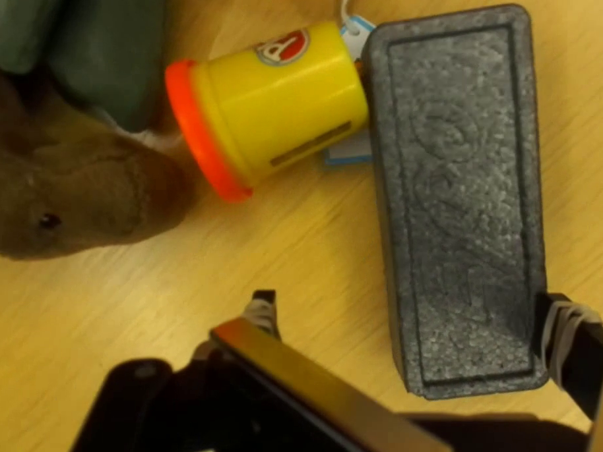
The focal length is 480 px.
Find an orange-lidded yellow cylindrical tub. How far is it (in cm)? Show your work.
Position in the image: (291, 102)
Opposite edges: (184, 137), (363, 89)
Size in pixels = √((363 − 184)² + (137 − 89)²) = 185 px
Real size ≈ 5.5 cm
Depth = focal length × real size / size in pixels = 480 × 5.5 / 185 = 14.3 cm
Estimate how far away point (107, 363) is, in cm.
21.5
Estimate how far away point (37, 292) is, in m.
0.214
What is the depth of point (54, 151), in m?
0.157
